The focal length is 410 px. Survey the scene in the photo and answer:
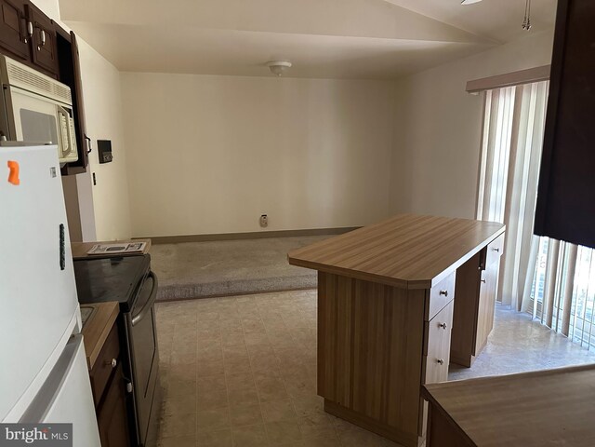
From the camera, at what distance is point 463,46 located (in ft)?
11.9

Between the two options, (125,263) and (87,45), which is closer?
(125,263)

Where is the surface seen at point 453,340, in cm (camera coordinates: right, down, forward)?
(103, 77, 271)

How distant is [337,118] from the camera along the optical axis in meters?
5.69

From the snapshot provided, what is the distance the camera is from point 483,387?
1126 millimetres

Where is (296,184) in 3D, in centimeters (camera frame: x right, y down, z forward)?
(-2, -54, 573)

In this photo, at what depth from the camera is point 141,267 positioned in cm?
197

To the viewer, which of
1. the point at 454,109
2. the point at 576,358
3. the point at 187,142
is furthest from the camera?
the point at 187,142

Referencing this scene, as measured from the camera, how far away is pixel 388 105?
229 inches

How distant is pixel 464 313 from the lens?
2.65 metres

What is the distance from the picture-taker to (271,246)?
5.30m

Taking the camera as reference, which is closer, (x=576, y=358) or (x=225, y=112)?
(x=576, y=358)

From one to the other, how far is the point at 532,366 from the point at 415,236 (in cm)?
121

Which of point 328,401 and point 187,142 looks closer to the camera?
point 328,401

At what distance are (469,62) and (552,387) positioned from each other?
365 cm

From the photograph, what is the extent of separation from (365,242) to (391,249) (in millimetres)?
186

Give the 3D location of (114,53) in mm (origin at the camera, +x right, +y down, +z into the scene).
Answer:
(-1757, -1632, 3926)

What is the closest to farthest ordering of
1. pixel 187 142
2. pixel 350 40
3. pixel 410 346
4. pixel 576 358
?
pixel 410 346 < pixel 576 358 < pixel 350 40 < pixel 187 142

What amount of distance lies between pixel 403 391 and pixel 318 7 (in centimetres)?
284

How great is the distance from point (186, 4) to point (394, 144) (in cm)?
360

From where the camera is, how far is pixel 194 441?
2.05 metres

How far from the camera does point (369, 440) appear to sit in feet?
6.73

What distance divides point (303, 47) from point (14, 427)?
12.1 ft
